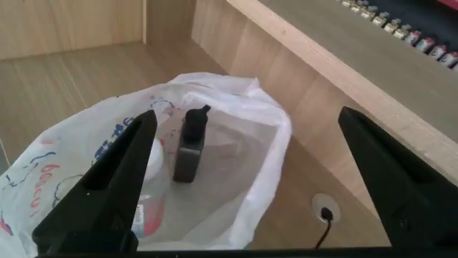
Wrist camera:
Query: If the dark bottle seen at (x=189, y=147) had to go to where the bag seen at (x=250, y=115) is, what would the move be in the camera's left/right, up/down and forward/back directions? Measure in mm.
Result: right by 86, up by 45 and forward by 12
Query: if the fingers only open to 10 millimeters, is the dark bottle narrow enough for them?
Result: No
